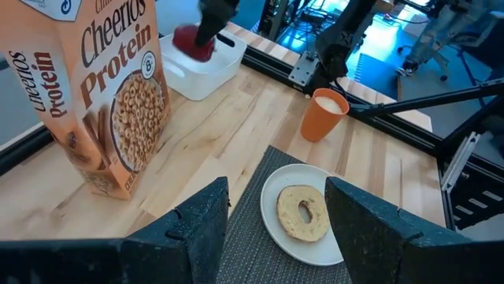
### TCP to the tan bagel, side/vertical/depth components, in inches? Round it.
Head 3 in right, 9 in down and 10 in forward.

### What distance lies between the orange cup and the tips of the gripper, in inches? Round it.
The orange cup is 17 in away.

